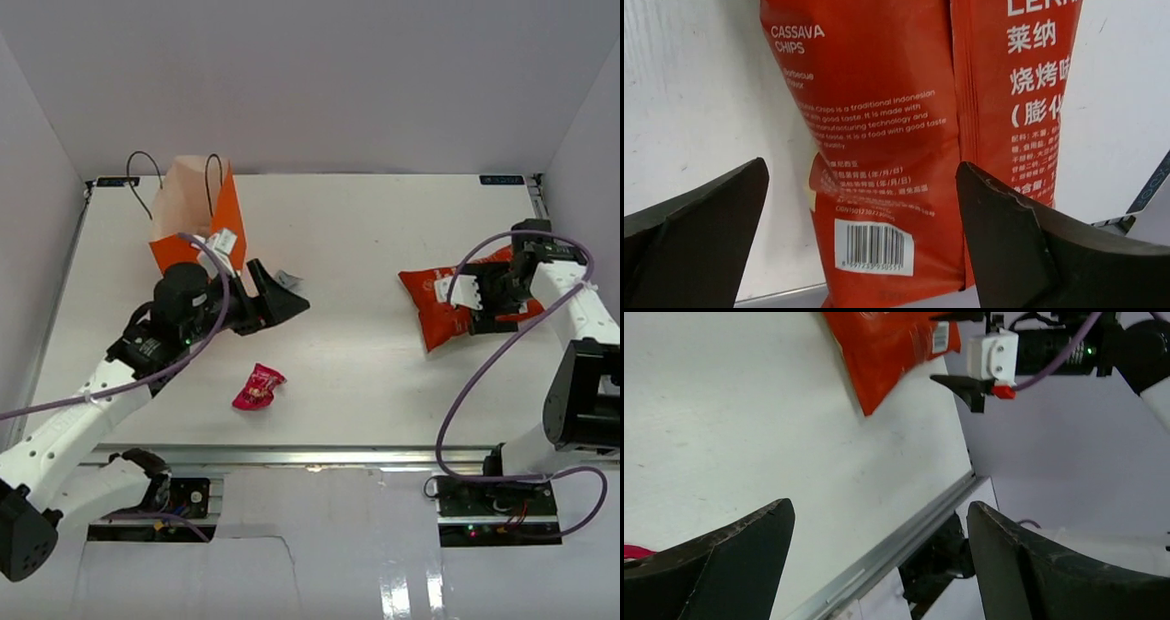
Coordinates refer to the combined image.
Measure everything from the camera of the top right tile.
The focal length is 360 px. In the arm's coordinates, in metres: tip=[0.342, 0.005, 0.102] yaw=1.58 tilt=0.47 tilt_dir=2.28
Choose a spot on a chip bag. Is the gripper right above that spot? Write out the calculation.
Chip bag: at (894, 82)
Spot straight below the gripper: (849, 145)
Gap right in the picture ≈ 0.018 m
Gap up in the picture ≈ 0.029 m
Picture right, in the arm's axes = (cos(yaw), sin(yaw)) = (cos(1.58), sin(1.58)) = (-0.009, 1.000)
Picture up, in the arm's axes = (-sin(yaw), cos(yaw)) = (-1.000, -0.009)
Move = gap right × picture right + gap up × picture up = 0.018 × (-0.009, 1.000) + 0.029 × (-1.000, -0.009) = (-0.029, 0.018) m
Goal = tip + move = (0.342, 0.005) + (-0.029, 0.018) = (0.313, 0.023) m
Distance to move = √((-0.029)² + 0.018²) = 0.034 m
Lined up (within 0.02 m)? 0.034 ≥ 0.02, so no
